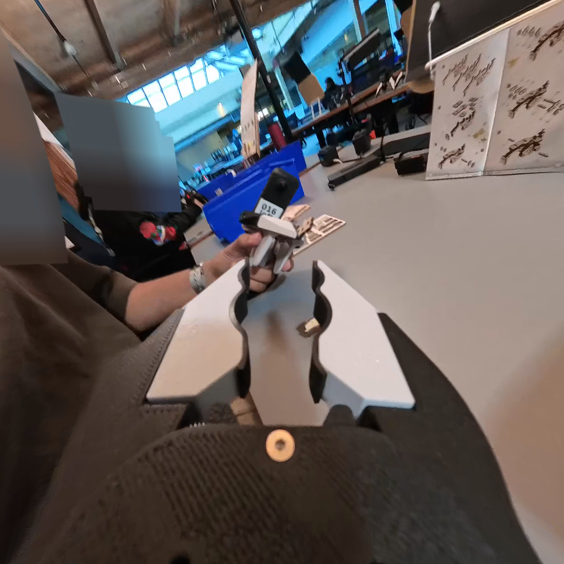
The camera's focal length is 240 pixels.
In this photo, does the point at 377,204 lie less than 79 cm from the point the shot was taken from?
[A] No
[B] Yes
[B]
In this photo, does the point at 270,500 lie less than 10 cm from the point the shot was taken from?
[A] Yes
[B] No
[A]
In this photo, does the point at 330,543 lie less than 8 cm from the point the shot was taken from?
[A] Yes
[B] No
[A]
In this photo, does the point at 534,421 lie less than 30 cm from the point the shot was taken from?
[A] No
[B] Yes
[B]
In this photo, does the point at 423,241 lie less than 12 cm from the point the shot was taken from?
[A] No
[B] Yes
[A]
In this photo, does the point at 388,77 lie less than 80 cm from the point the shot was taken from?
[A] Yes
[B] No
[B]
